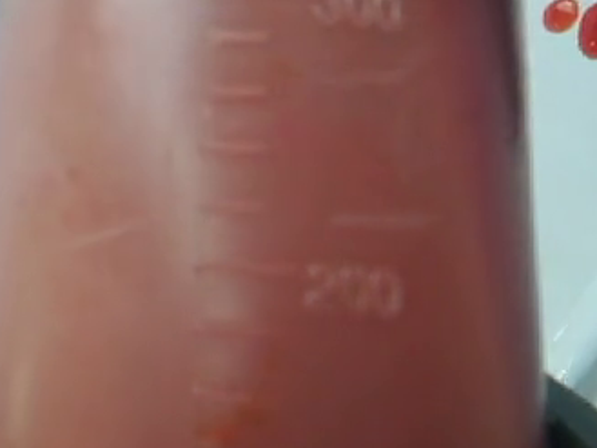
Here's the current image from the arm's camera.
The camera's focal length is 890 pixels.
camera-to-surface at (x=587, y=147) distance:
308mm
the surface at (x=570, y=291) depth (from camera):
303mm
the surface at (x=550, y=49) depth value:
322mm
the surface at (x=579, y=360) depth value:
295mm
